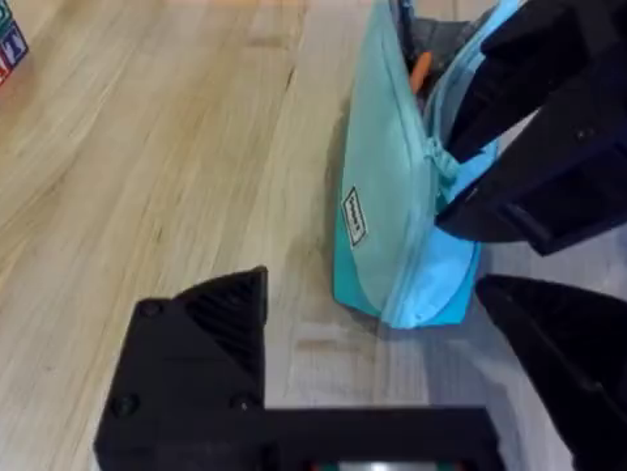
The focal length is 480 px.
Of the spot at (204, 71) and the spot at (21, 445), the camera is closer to the spot at (21, 445).
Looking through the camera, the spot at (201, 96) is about 14.8 in away.
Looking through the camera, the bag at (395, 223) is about 9.5 in away.
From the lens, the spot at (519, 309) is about 6.1 in away.
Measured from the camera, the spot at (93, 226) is 12.0 in away.
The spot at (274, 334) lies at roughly 10.9 in from the camera.
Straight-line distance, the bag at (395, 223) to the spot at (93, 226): 7.7 in.
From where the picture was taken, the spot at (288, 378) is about 10.4 in away.
